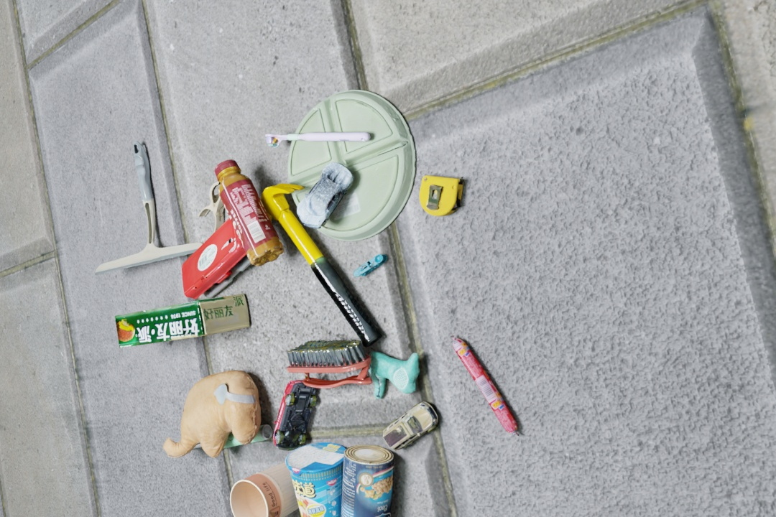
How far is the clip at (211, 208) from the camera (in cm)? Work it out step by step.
Opposite edges: (217, 181), (201, 216)
True span ≈ 6.8 cm
Span in the image = √((217 − 201)² + (216 − 181)²) = 38 px
Focal length ≈ 660 px
Distance = focal length × true span / span in the image = 660 × 6.8 / 38 = 118.1 cm
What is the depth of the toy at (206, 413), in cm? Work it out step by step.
Opposite edges: (166, 454), (251, 376)
True span ≈ 20.3 cm
Span in the image = √((251 − 166)² + (454 − 376)²) = 115 px
Distance = focal length × true span / span in the image = 660 × 20.3 / 115 = 116.5 cm
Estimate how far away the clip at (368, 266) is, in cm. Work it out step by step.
Opposite edges: (354, 276), (386, 255)
True span ≈ 5.8 cm
Span in the image = √((386 − 354)² + (276 − 255)²) = 38 px
Distance = focal length × true span / span in the image = 660 × 5.8 / 38 = 100.7 cm
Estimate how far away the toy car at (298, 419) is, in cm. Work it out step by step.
Opposite edges: (300, 381), (285, 450)
True span ≈ 11.5 cm
Span in the image = √((300 − 285)² + (450 − 381)²) = 71 px
Distance = focal length × true span / span in the image = 660 × 11.5 / 71 = 106.9 cm
